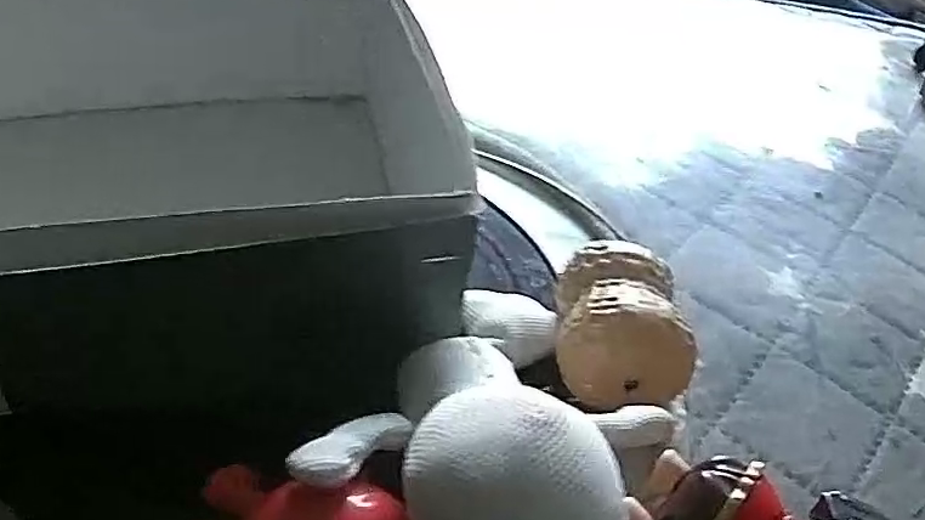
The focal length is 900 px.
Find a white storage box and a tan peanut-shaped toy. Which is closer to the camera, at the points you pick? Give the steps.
White storage box: at (183, 249), depth ≈ 22.5 cm
Tan peanut-shaped toy: at (629, 348), depth ≈ 27.5 cm
Depths: 22.5 < 27.5
Closer to the camera: white storage box
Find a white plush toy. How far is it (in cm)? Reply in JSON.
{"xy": [514, 480], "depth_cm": 18.4}
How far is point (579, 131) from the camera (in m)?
0.423
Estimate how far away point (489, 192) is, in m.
0.383
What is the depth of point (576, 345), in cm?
27.9
